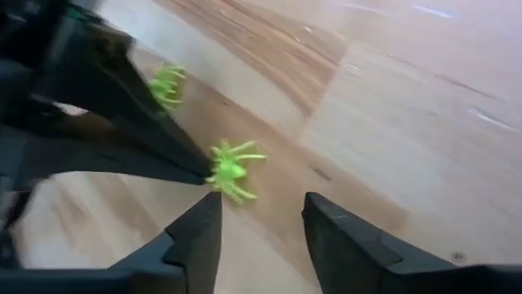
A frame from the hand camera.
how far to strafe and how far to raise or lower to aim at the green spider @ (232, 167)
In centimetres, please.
left by 1.5; up by 0.3
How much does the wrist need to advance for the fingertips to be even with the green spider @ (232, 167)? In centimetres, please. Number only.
3.6
